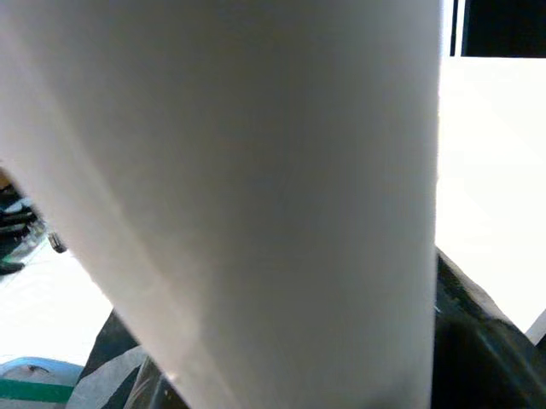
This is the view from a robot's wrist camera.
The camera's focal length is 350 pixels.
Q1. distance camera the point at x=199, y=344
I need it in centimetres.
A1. 6.0 cm

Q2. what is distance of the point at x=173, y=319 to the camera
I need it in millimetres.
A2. 59 mm

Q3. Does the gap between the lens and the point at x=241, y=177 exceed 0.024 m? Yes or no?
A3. Yes

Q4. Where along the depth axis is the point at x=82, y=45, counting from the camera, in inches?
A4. 1.6 in

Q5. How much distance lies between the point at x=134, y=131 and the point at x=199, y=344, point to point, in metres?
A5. 0.038 m

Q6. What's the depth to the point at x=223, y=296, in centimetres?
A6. 5.4 cm

